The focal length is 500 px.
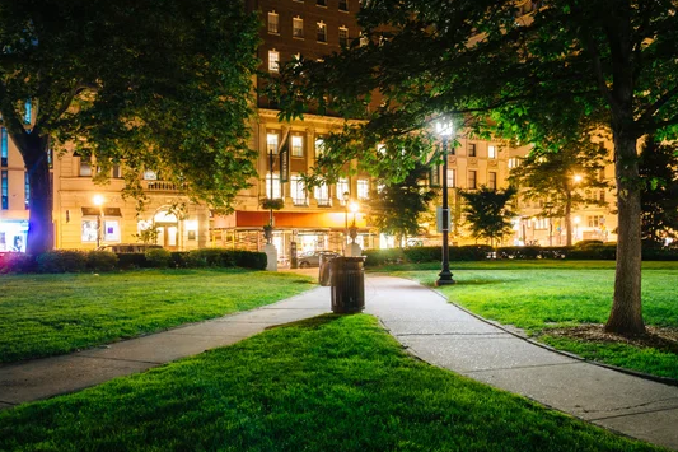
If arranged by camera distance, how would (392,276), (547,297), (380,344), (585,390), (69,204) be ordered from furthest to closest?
(69,204) → (392,276) → (547,297) → (380,344) → (585,390)

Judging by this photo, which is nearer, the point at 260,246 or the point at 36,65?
the point at 36,65

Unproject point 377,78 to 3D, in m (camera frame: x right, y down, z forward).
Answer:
(0.58, -2.22, 7.62)

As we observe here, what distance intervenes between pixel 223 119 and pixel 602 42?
12880 mm

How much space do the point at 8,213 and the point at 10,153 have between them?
732 cm

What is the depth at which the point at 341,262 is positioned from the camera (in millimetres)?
10034

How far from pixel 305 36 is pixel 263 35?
416cm

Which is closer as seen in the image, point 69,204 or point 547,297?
point 547,297

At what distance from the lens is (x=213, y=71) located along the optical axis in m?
19.1

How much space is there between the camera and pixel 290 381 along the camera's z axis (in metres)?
5.10

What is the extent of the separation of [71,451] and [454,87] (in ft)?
22.7

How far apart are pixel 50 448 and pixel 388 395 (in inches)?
107

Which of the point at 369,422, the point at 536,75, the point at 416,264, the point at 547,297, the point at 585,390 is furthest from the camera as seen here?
the point at 416,264

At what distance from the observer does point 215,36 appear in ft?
62.0

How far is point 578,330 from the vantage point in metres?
8.17

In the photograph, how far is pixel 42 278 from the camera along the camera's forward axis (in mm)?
19144

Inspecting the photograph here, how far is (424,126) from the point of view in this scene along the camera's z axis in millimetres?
9305

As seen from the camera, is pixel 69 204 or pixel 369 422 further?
pixel 69 204

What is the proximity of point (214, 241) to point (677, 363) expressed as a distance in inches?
1578

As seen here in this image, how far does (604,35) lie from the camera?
8.41 metres

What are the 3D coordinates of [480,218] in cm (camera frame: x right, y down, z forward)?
(1100, -58, 3911)

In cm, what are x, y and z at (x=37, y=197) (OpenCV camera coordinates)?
(-1297, -120, 2180)

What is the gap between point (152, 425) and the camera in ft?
12.9
